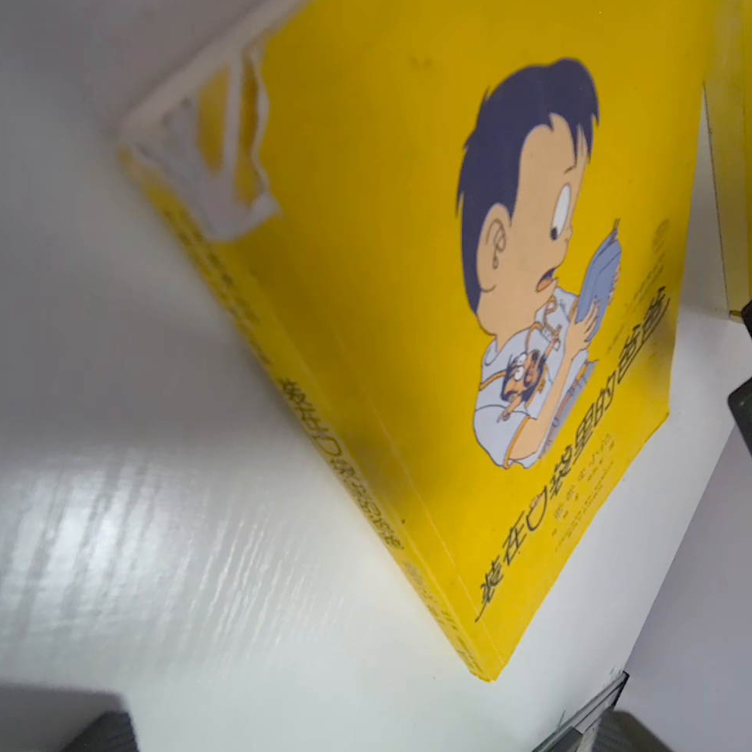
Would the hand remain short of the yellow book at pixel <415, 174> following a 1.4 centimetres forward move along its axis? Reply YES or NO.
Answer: YES.
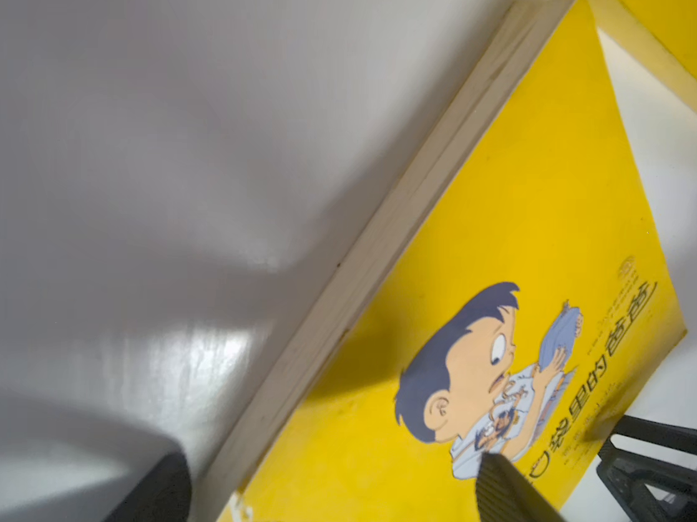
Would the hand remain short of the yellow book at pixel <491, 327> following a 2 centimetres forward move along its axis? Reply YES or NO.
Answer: YES.
